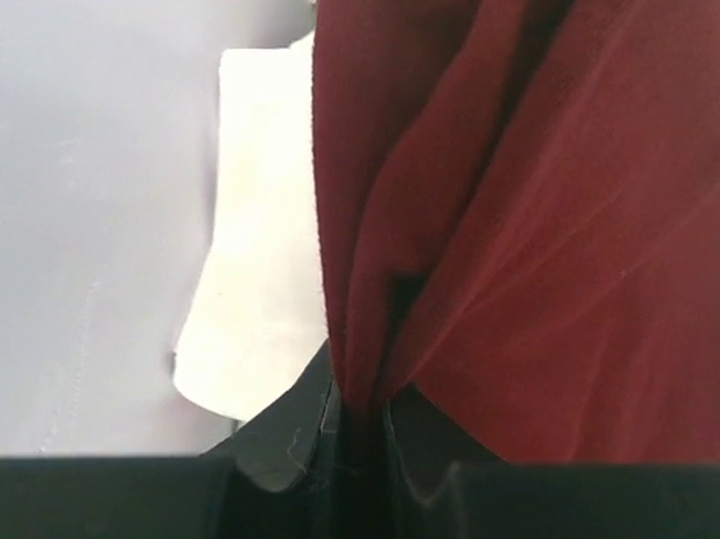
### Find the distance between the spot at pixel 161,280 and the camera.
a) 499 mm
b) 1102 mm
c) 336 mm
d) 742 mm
c

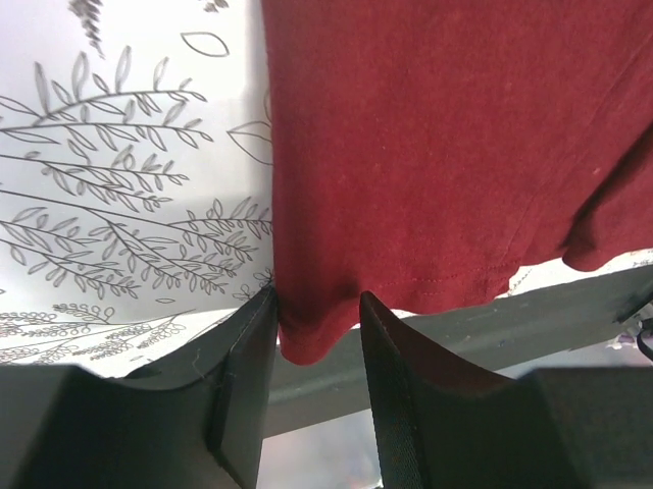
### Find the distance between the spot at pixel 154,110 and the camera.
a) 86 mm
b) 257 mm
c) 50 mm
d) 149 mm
a

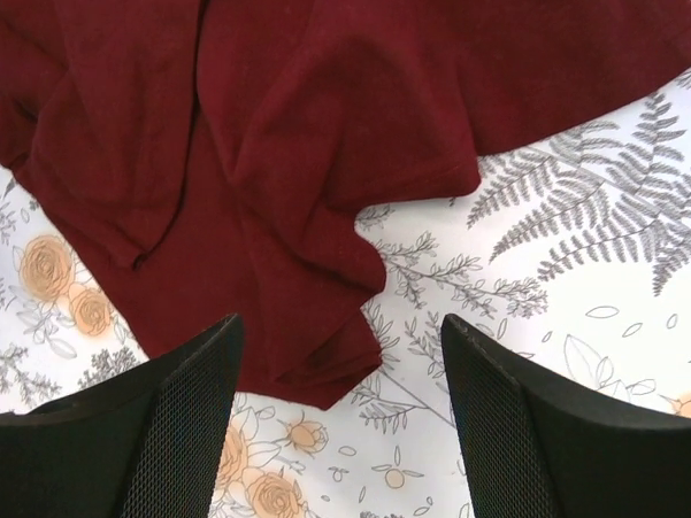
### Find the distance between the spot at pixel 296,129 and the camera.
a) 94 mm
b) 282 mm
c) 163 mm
c

